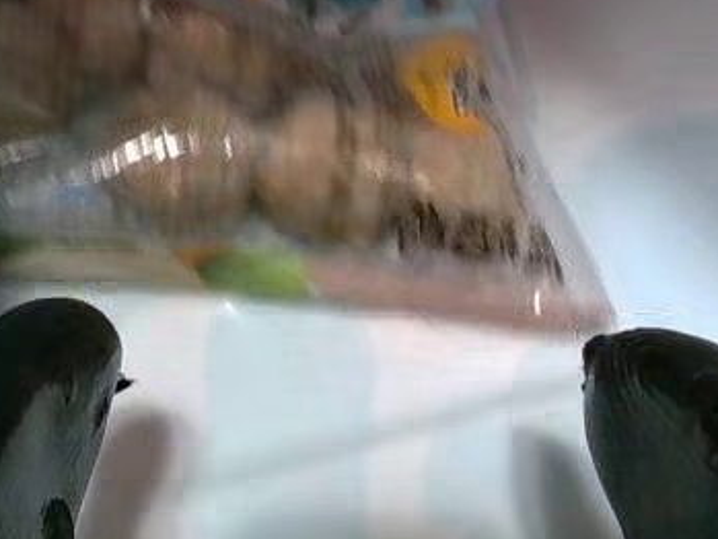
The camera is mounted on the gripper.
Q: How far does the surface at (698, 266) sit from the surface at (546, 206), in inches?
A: Approx. 1.4in
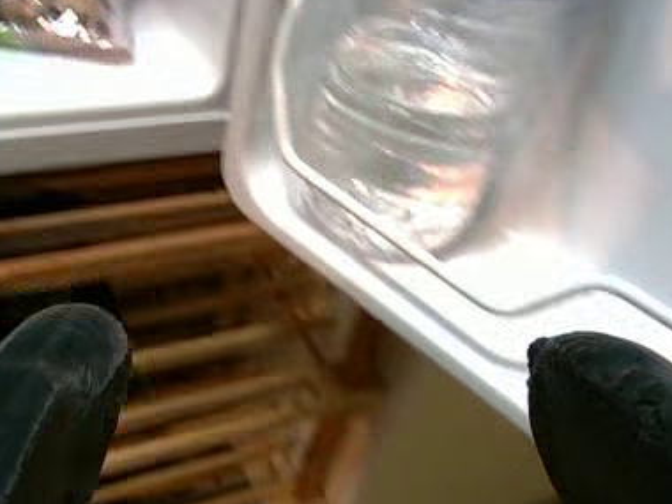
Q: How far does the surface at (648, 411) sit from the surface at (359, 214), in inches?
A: Approx. 7.2in
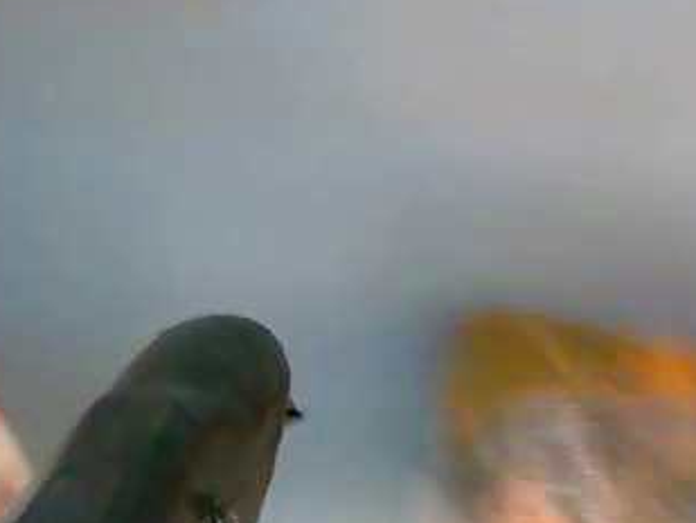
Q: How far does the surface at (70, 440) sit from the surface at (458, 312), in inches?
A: Approx. 8.4in
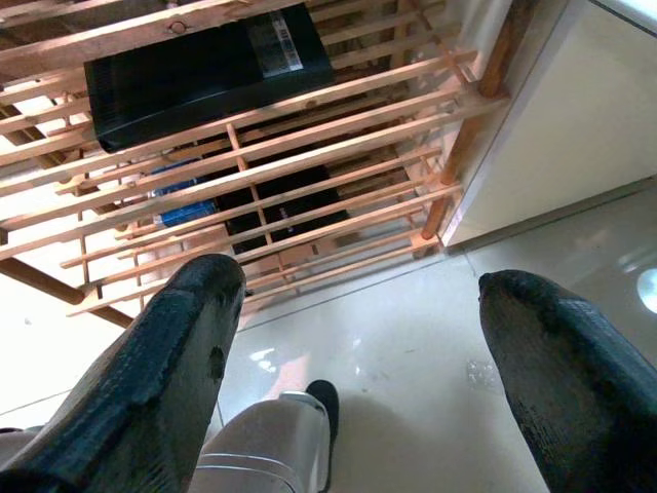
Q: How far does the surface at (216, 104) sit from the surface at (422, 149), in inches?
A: Approx. 13.5in
